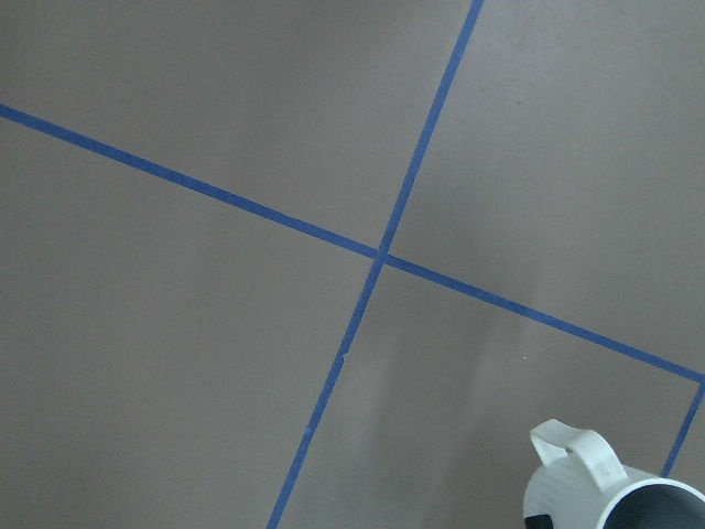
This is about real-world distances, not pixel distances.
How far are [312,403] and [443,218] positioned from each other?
0.722 ft

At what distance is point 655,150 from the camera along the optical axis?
518 millimetres

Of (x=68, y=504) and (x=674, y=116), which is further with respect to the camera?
(x=674, y=116)

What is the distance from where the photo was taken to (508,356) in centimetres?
52.1

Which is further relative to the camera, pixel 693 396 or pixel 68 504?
pixel 693 396

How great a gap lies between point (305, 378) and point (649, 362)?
366 mm

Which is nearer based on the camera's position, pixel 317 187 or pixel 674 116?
pixel 317 187

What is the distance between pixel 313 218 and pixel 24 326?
10.73 inches

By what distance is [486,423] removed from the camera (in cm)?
52.6

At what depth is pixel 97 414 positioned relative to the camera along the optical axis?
468 millimetres

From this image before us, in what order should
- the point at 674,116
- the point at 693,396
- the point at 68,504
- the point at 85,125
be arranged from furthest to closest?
the point at 693,396
the point at 674,116
the point at 68,504
the point at 85,125

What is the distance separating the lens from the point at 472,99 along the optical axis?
485 mm

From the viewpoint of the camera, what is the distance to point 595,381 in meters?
0.539

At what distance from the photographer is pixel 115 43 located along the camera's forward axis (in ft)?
1.428

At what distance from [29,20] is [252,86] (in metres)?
0.189

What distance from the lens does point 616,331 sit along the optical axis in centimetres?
53.6

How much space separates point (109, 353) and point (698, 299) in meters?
0.598

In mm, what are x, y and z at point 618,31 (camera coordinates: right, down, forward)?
(260, -230, 498)

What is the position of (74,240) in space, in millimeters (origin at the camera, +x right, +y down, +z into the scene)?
(-244, -23, 448)

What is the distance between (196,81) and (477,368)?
381mm

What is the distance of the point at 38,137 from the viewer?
1.426 ft

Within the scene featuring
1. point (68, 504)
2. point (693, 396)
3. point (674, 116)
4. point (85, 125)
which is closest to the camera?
point (85, 125)

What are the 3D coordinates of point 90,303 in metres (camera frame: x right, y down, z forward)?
(-0.234, 0.033, 0.456)
